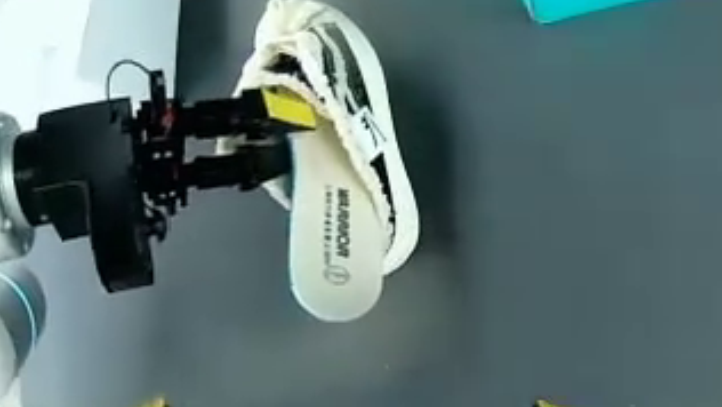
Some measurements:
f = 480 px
Q: How wide is the insole located at [339, 243], so I know how far to open the claw in mm?
A: Approximately 55 millimeters.
Q: please estimate depth for the insole located at [339, 243]
Use mm.
A: About 298 millimeters.
Q: How much length does the insole located at [339, 243] have in mm?
A: My estimate is 121 millimeters.
